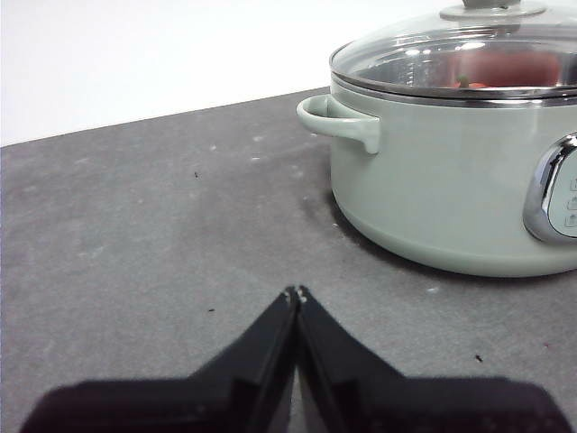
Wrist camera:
Q: How far back from the spot at (489, 105) is the spot at (147, 122) along the optical axis in m? Roughly is fine.
A: about 0.50 meters
Q: Which has the larger depth value, the spot at (246, 164) or the spot at (516, 354)?
A: the spot at (246, 164)
Q: I'm trying to tell which is farther from the camera, the spot at (432, 347) or the spot at (453, 278).
A: the spot at (453, 278)
Q: i need the depth for the spot at (414, 308)
Report lengths in m. Roughly is fine.
A: about 0.29 meters
Q: how far is it the spot at (147, 122) to the spot at (432, 347)
Report lengths in m. Roughly is fine.
A: about 0.63 meters
